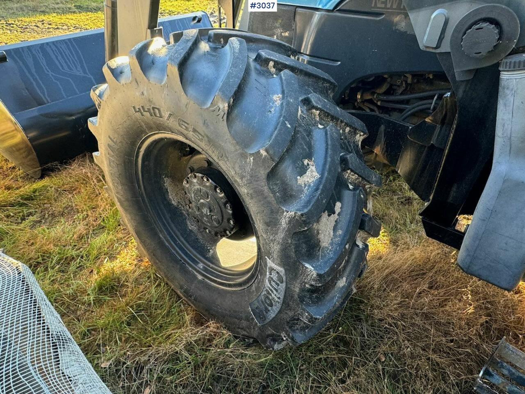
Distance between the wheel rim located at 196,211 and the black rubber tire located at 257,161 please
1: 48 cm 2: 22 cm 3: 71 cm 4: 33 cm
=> 3
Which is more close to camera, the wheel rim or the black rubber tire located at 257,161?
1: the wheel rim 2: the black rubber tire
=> 2
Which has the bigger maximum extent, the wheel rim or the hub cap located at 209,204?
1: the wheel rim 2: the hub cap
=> 1
